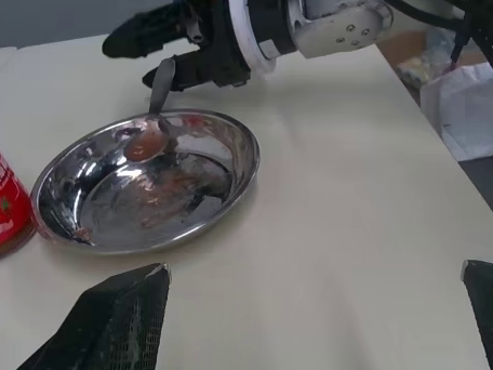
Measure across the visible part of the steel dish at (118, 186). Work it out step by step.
Actual size ≈ 14.1 cm
Opposite edges: (33, 200), (257, 165)
Size in the image = √((257 − 33)² + (200 − 165)²) = 227 px
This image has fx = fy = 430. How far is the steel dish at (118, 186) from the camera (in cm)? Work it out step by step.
Distance from the camera = focal length × actual size / size in the image = 430 × 14.1 / 227 = 26.7 cm
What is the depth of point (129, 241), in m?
0.253
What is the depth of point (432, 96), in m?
1.240
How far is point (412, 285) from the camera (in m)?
0.218
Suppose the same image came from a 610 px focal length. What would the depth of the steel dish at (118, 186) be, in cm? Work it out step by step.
Distance from the camera = focal length × actual size / size in the image = 610 × 14.1 / 227 = 37.9 cm
